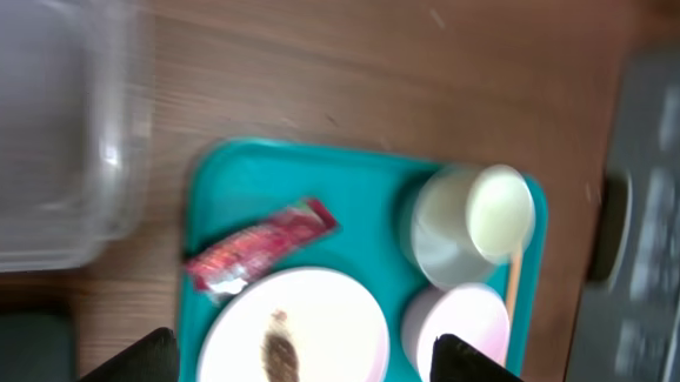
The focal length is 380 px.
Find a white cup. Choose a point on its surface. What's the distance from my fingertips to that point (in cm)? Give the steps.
Where the fingertips would meet: at (303, 347), depth ≈ 9.5 cm
White cup: at (477, 212), depth ≈ 31.9 cm
Forward = object depth - fingertip depth = 31.9 - 9.5 = 22.4 cm
Right of the fingertips ≈ 14.3 cm
Down from the fingertips ≈ -3.4 cm
Distance = √(forward² + right² + down²) = √(22.4² + 14.3² + (-3.4)²) = 26.8 cm
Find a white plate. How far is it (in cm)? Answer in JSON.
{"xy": [335, 323], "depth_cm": 38.3}
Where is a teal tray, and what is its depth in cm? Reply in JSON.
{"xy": [257, 174], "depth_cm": 33.7}
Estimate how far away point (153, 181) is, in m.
0.310
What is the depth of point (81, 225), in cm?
29.5
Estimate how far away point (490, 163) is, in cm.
43.4
